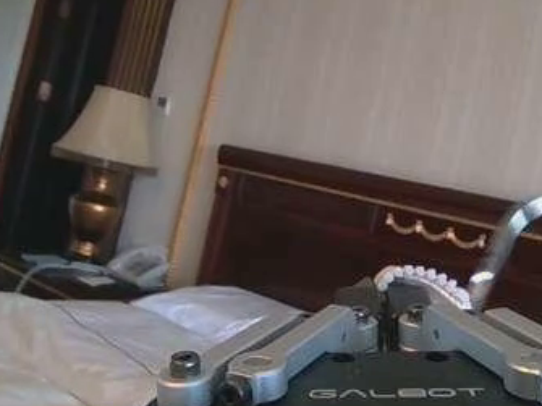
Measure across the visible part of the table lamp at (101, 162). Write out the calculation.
Physical size ≈ 57.7 cm
Endpoints: (70, 216), (140, 95)
Apparent size = √((140 − 70)² + (216 − 95)²) = 140 px
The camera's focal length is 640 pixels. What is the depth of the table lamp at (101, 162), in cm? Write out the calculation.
Depth = focal length × physical size ÷ apparent size = 640 × 57.7 ÷ 140 = 263.8 cm
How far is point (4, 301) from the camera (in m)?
1.670
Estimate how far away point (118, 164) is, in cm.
258.4
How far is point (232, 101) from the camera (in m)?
2.672
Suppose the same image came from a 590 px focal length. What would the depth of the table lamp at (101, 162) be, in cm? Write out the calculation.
Depth = focal length × physical size ÷ apparent size = 590 × 57.7 ÷ 140 = 243.2 cm
